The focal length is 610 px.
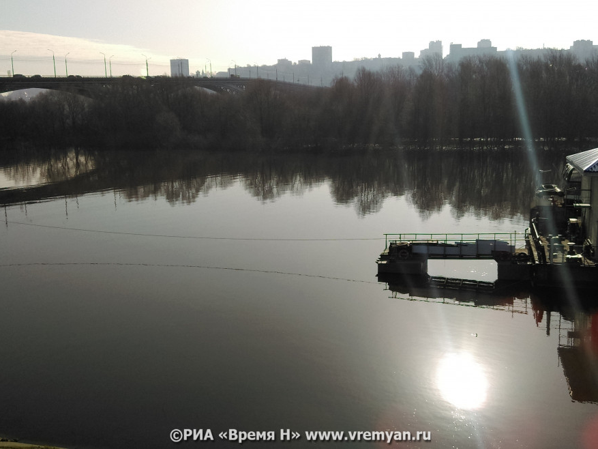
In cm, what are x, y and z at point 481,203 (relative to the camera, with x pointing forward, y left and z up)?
(4470, -1336, 157)

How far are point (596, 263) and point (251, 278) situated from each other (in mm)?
13918

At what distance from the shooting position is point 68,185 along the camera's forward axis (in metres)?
59.2

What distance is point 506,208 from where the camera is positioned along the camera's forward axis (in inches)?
1656

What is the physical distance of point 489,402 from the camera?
1560 cm

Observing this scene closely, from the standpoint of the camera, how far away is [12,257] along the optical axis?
31.9m

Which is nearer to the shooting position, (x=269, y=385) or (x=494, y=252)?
(x=269, y=385)

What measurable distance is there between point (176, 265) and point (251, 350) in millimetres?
11129

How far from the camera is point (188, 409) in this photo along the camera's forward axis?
15.5 metres

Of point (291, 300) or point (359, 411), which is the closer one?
point (359, 411)

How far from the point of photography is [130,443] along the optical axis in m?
14.1

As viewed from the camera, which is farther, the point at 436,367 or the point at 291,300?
the point at 291,300

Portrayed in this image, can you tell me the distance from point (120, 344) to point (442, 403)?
10188mm

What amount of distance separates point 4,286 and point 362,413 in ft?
61.0

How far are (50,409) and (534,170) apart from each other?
58.0 m

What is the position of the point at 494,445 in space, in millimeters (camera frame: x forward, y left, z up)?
(13790, -4414, -4975)

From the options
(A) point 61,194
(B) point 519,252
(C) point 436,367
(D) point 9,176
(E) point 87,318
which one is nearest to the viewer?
(C) point 436,367

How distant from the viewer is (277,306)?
76.0ft

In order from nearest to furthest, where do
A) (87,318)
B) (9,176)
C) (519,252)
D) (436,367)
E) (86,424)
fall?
(86,424) < (436,367) < (87,318) < (519,252) < (9,176)

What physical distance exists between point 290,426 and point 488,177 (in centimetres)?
4934

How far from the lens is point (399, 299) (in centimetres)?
2394

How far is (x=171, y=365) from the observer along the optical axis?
18.0 meters

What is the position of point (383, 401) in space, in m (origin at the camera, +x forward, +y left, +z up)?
(15.79, -2.18, -4.56)
